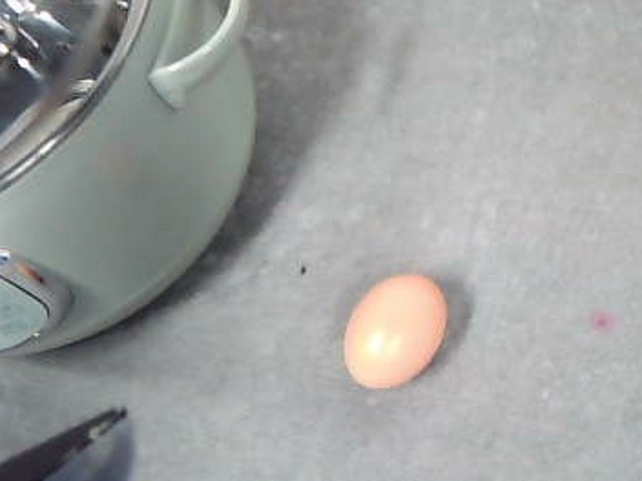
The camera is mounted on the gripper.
[INFO] the egg span across: 4.6 cm
[INFO] depth at the egg: 37.4 cm
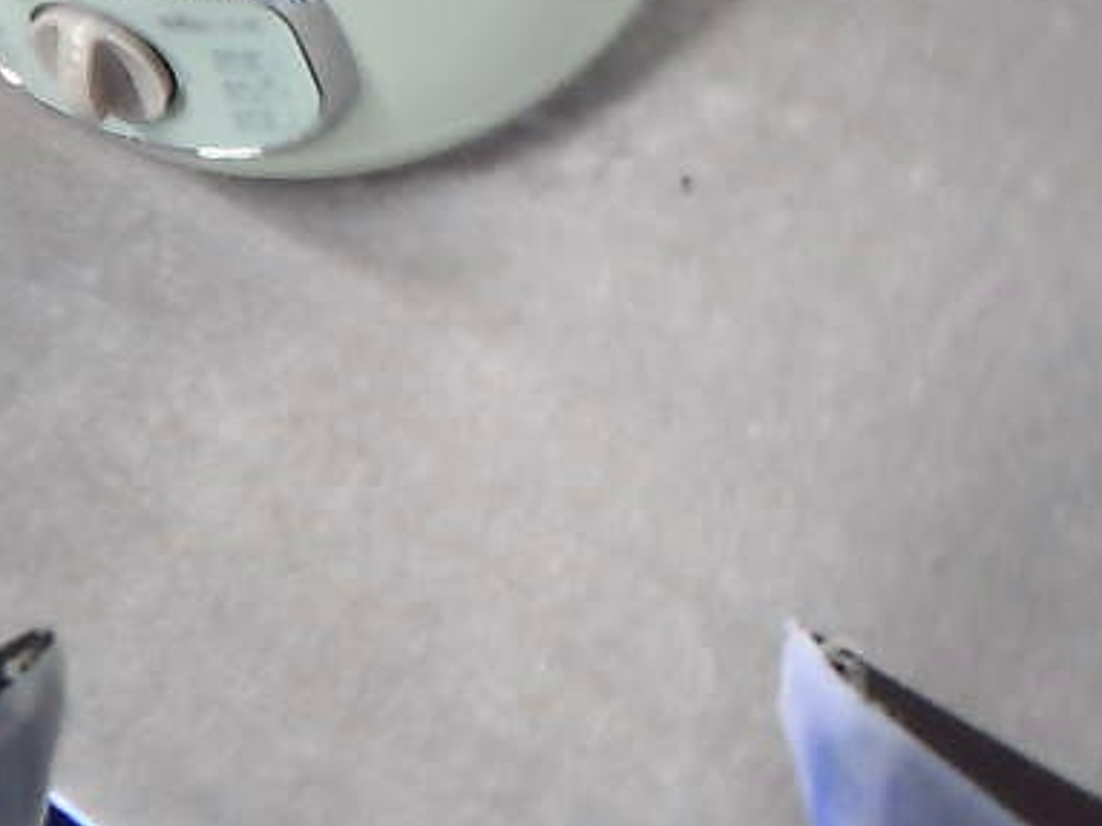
[INFO] the knob span across: 3.9 cm
[INFO] depth at the knob: 33.7 cm
